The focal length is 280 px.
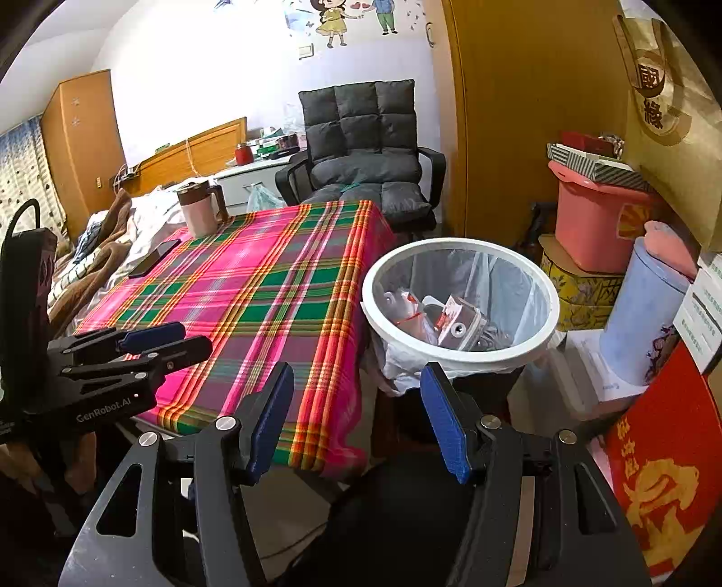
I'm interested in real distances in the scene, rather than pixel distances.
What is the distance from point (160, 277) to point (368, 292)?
0.332 metres

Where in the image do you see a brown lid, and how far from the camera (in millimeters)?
[193,193], 410 millimeters

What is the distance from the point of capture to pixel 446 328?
23.5 cm

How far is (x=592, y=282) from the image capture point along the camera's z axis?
363 millimetres

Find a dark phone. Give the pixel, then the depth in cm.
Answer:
(156, 258), 41.6 cm

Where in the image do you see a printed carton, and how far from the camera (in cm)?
(460, 323), 22.7 cm

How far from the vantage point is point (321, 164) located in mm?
736

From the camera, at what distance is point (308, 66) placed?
0.786 meters

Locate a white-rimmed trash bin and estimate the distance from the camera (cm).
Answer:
(451, 355), 18.4 cm

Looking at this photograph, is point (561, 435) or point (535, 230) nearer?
point (561, 435)

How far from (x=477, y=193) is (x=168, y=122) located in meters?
1.465

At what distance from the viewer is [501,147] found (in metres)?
0.496

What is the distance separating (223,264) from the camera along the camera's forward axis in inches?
13.90

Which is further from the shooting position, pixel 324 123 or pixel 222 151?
pixel 222 151

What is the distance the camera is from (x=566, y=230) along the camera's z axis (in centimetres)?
39.2

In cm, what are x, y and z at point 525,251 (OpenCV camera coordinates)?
(37.0, -11.3, 51.1)

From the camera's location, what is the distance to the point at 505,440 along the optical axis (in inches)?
2.51

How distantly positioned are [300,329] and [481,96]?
615mm

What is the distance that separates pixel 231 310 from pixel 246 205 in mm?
725

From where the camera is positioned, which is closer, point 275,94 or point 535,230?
point 535,230

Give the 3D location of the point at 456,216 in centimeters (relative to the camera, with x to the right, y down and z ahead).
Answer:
(24.4, -20.6, 60.8)

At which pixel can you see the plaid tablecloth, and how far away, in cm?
[271, 289], 28.7 cm
